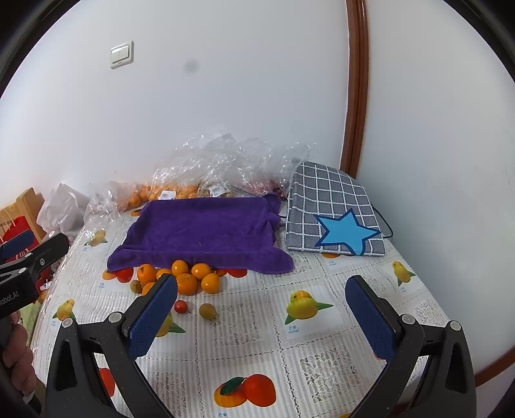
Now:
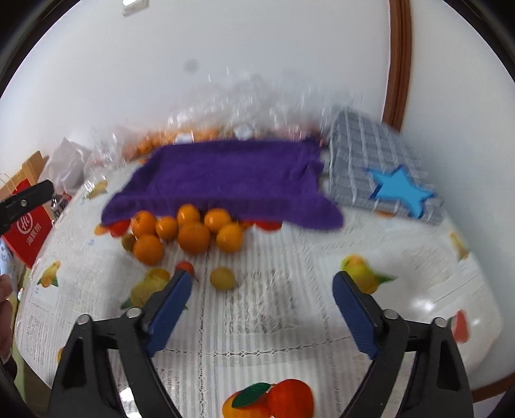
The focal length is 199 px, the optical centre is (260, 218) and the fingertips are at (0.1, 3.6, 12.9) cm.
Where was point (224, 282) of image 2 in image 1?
[209, 313]
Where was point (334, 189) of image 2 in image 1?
[288, 239]
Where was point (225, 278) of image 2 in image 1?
[209, 310]
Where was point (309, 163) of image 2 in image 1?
[267, 220]
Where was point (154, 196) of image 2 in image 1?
[150, 251]
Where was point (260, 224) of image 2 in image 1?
[231, 273]
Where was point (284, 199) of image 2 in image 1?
[248, 253]
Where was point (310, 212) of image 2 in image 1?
[266, 263]
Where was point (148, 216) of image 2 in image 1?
[149, 268]
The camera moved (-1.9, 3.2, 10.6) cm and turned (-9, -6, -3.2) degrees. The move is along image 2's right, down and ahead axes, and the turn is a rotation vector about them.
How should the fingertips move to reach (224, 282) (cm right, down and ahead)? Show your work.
In image 1: (209, 313)
Lens distortion: too large to triangulate
Depth by eye ~ 19.7 cm
Right of the camera ~ -3.8 cm
Down from the camera ~ 6.6 cm
From the fingertips = (right, down, depth) - fingertips = (-3.8, 6.6, 19.7) - (0.1, 3.6, 12.9) = (-3.9, 3.0, 6.8) cm
Would the fingertips close on that exact spot? no
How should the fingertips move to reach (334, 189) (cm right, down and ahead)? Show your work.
In image 1: (288, 239)
Lens distortion: too large to triangulate
Depth by eye ~ 29.8 cm
Right of the camera ~ 11.7 cm
Down from the camera ~ -4.6 cm
From the fingertips = (right, down, depth) - fingertips = (11.7, -4.6, 29.8) - (0.1, 3.6, 12.9) = (11.6, -8.2, 16.9) cm
Would the fingertips close on that exact spot? no
